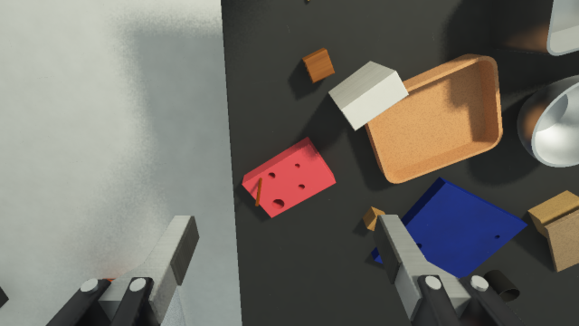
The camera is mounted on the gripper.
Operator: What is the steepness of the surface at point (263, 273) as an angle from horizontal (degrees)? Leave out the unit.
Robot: 0
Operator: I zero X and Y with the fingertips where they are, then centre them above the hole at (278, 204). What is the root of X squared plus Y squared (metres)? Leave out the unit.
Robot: 0.146
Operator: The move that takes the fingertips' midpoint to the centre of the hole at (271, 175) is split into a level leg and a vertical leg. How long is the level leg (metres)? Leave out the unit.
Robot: 0.100
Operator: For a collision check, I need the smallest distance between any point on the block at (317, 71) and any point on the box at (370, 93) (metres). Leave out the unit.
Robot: 0.020
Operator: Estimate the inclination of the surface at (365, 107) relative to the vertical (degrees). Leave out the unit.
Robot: 90
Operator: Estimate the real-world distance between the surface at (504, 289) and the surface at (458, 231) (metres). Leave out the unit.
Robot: 0.156
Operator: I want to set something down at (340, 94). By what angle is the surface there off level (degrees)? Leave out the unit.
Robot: 90
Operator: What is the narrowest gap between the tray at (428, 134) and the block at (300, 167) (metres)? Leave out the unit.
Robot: 0.065
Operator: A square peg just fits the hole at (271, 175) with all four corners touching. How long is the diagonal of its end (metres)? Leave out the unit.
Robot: 0.010
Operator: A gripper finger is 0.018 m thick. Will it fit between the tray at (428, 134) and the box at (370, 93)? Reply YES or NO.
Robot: NO
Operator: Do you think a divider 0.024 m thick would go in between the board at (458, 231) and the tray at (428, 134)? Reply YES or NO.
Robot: YES
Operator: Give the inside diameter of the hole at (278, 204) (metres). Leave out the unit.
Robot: 0.018
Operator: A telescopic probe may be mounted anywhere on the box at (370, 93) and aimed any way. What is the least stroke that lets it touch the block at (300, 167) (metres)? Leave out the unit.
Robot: 0.055
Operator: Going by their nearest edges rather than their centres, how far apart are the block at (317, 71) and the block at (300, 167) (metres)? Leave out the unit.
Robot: 0.075
